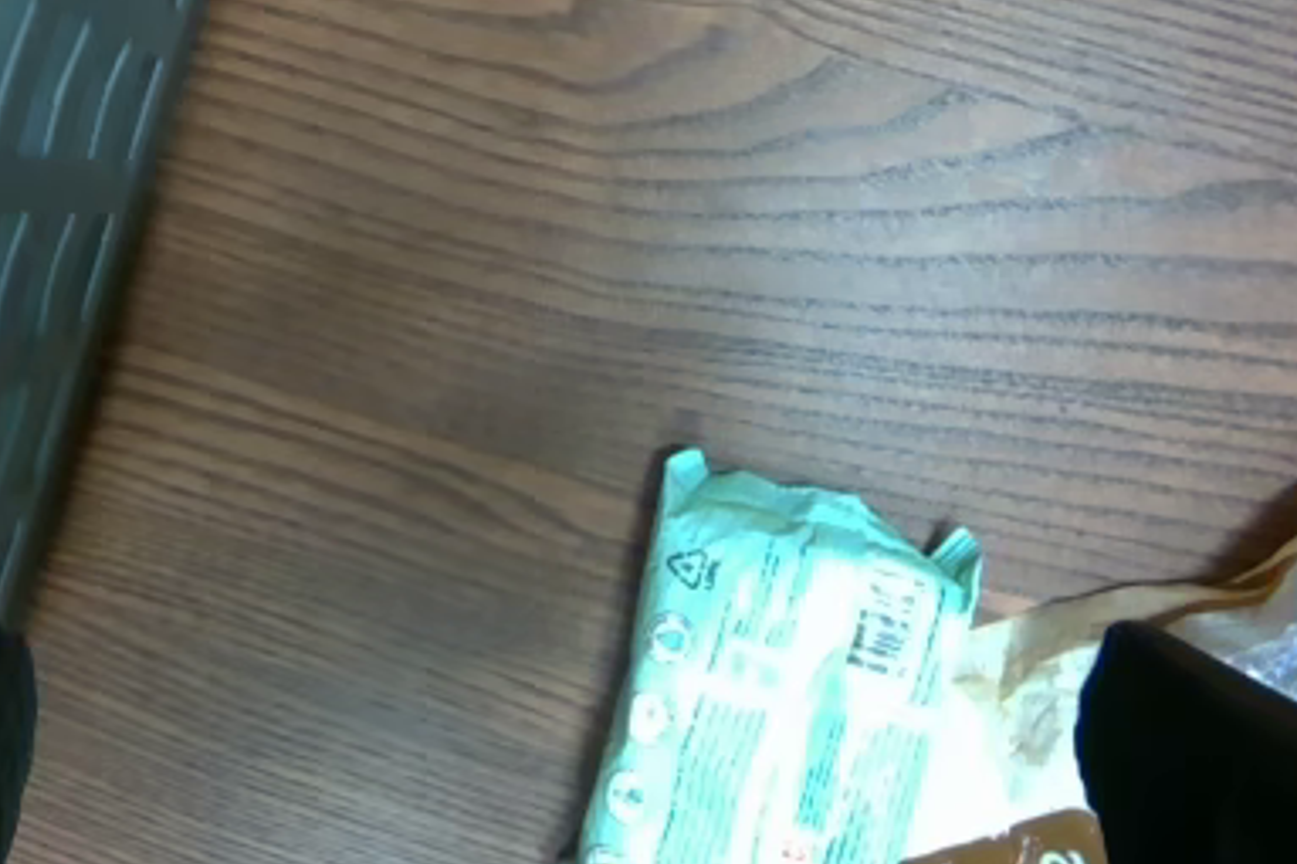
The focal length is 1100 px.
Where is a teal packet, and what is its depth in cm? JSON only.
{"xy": [800, 621], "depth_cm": 25.7}
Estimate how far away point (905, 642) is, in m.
0.26
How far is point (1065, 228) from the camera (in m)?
0.27
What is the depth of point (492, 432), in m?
0.28
